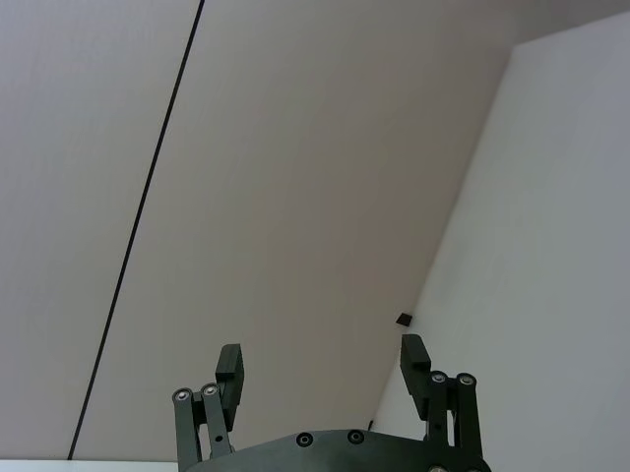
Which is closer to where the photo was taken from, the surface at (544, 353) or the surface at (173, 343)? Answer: the surface at (544, 353)
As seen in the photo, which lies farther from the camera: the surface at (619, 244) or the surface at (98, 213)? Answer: the surface at (98, 213)
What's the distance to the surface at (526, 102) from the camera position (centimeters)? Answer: roughly 46.1 centimetres
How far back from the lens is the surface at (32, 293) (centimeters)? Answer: roughly 40.2 centimetres
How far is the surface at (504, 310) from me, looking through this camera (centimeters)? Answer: roughly 41.0 centimetres
